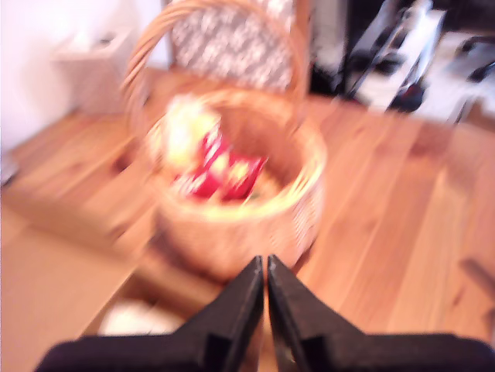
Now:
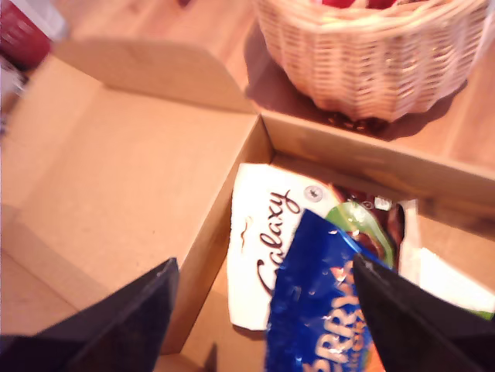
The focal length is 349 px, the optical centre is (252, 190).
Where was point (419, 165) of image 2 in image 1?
hidden
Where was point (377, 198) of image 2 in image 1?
hidden
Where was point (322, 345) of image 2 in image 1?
out of view
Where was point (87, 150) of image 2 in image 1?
out of view
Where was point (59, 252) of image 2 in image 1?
out of view
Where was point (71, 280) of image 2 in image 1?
out of view
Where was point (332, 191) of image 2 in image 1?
hidden
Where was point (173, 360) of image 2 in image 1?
out of view
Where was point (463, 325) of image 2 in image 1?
on the gripper
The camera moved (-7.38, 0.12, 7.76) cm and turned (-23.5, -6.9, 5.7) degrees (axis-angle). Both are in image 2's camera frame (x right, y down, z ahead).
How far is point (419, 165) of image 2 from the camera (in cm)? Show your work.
Same point in image 1: hidden, so can't triangulate
Depth ≈ 23.4 cm
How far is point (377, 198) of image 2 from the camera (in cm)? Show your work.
Same point in image 1: hidden, so can't triangulate
Depth ≈ 25.7 cm
